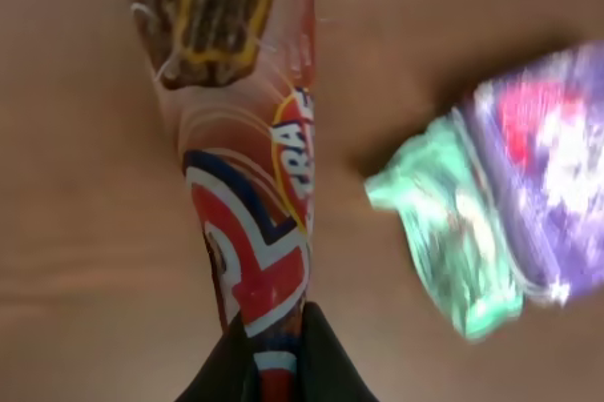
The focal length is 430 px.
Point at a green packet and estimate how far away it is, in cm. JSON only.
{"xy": [425, 187], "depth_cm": 24.9}
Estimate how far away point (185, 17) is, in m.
0.079
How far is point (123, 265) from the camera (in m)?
0.273
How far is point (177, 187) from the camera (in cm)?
28.3
